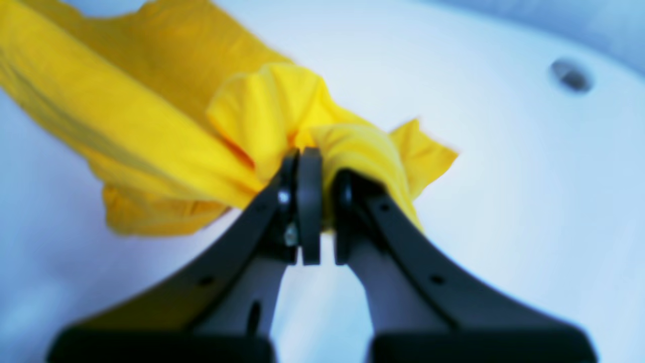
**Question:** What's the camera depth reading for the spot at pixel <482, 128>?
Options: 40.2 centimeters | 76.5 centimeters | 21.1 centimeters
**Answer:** 40.2 centimeters

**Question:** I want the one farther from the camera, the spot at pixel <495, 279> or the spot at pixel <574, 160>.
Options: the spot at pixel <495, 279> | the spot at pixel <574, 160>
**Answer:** the spot at pixel <574, 160>

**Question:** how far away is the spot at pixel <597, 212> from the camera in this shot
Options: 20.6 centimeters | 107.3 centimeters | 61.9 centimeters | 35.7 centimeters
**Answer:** 35.7 centimeters

